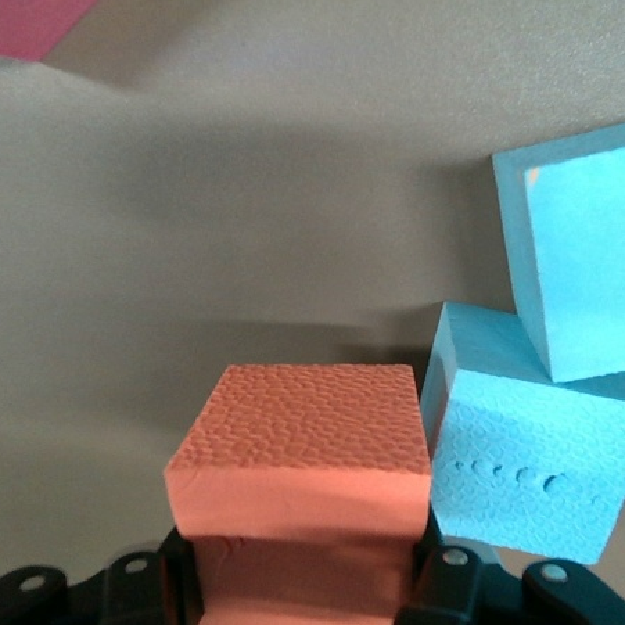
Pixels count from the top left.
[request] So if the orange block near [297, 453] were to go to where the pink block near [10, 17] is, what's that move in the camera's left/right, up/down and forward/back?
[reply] Left by 0.094 m; up by 0.125 m; forward by 0.040 m
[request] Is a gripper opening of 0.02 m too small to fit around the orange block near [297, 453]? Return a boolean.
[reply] True
